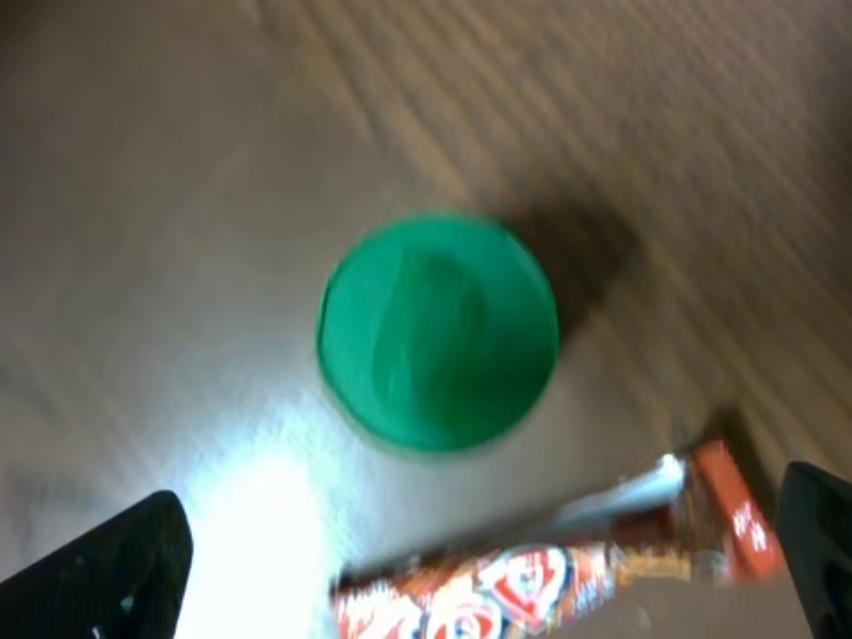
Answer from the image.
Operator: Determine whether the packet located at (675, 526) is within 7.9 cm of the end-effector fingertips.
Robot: no
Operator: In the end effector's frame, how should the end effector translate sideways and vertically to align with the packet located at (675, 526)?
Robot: right: 7.2 cm; down: 8.1 cm
